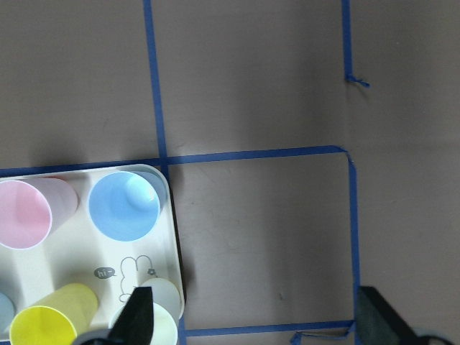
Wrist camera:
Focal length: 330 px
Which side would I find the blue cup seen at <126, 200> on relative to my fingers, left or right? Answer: left
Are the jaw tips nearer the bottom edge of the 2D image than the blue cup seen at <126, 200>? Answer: yes
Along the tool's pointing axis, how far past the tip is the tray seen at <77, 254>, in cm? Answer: about 26.5 cm
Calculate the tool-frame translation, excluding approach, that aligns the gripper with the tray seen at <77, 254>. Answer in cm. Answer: left by 21.3 cm, then down by 7.6 cm
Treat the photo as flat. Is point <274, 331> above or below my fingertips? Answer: below
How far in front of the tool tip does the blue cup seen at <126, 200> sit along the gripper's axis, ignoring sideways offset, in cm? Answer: about 24.0 cm
